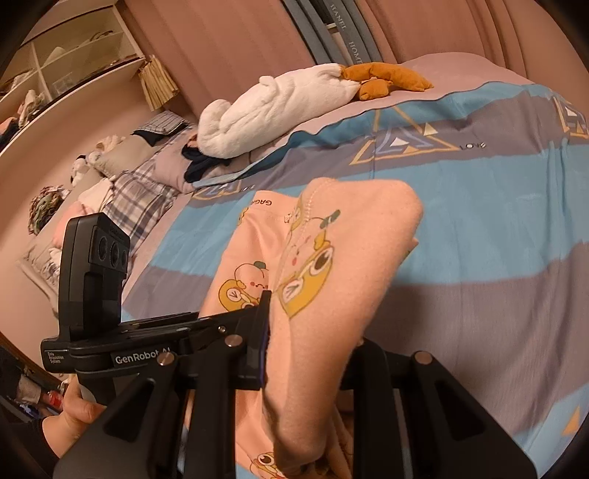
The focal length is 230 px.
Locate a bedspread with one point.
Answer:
(496, 221)

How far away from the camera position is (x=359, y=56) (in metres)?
0.878

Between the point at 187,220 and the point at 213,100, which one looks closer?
the point at 187,220

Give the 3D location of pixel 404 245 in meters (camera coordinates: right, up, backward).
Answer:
(0.034, -0.001, -0.065)

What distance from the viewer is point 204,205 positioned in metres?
0.705

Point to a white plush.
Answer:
(279, 107)

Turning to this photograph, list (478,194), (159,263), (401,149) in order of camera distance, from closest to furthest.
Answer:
(478,194), (401,149), (159,263)

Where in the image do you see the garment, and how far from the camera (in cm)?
(331, 258), 7.4 cm

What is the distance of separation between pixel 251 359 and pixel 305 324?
0.083 ft

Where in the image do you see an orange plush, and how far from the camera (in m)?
[382, 77], 0.533 m

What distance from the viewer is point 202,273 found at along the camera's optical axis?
0.423 m

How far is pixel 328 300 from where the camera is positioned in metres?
0.063

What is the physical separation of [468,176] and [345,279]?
0.360 meters

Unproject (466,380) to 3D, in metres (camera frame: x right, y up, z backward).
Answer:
(0.148, -0.120, -0.125)

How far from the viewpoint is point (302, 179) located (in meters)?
0.509

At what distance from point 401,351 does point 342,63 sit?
134.5cm

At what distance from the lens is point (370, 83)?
55.6 centimetres

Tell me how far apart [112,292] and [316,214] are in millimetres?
161

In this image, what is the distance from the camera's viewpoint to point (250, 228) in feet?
0.586

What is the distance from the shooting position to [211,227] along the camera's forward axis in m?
0.559
